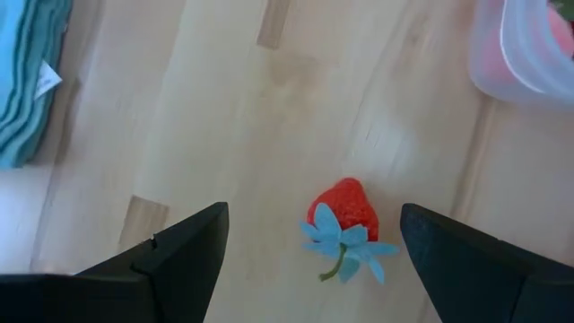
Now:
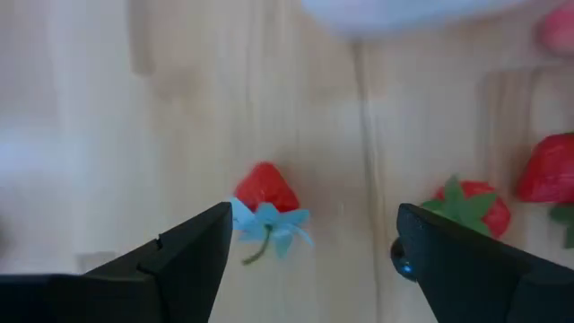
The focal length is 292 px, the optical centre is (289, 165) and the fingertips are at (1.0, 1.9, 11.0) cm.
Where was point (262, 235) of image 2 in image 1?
[336, 252]
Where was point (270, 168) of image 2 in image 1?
[359, 187]
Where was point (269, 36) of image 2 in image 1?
[403, 59]
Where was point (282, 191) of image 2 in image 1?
[369, 217]
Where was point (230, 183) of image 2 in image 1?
[311, 188]
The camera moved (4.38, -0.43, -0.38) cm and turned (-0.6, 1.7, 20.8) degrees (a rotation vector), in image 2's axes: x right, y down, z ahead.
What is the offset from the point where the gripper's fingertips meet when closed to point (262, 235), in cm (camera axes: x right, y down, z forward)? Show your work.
Match in image 1: (336, 252)
Lens distortion: small
Corrected for the turn = (336, 252) rotated by (0.6, -1.7, -20.8) degrees = (354, 228)
Disparity in x = 354 - 262 = 92 px
Pixels from centre = 354 - 289 = 65 px
Depth = (focal length * move right - pixels from centre * move ahead) / disparity = (292 * 4.38 - 65 * (-0.38)) / 92 = (1278.96 - (-24.7)) / 92 = 1303.66 / 92 = 14.2 cm
Right of the camera = (x - centre x) * depth / focal length = (262 - 289) * 14.2 / 292 = -1.3 cm
Down from the camera = (y - centre y) * depth / focal length = (235 - 165) * 14.2 / 292 = 3.4 cm
From the fingertips = (right, down, depth) - fingertips = (-1.3, 3.4, 14.2) - (1.0, 1.9, 11.0) = (-2.3, 1.5, 3.2) cm
Between the fingers? no
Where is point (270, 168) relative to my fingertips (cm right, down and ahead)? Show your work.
Match in image 1: (359, 187)
Lens distortion: small
Corrected for the turn = (359, 187) rotated by (0.6, -1.7, -20.8) degrees = (353, 159)
Disparity in x = 353 - 270 = 83 px
Pixels from centre = 353 - 289 = 64 px
Depth = (focal length * move right - pixels from centre * move ahead) / disparity = (292 * 4.38 - 64 * (-0.38)) / 83 = (1278.96 - (-24.32)) / 83 = 1303.28 / 83 = 15.7 cm
Right of the camera = (x - centre x) * depth / focal length = (270 - 289) * 15.7 / 292 = -1.0 cm
Down from the camera = (y - centre y) * depth / focal length = (168 - 165) * 15.7 / 292 = 0.2 cm
From the fingertips = (right, down, depth) - fingertips = (-1.0, 0.2, 15.7) - (1.0, 1.9, 11.0) = (-2.0, -1.7, 4.7) cm
Between the fingers? no
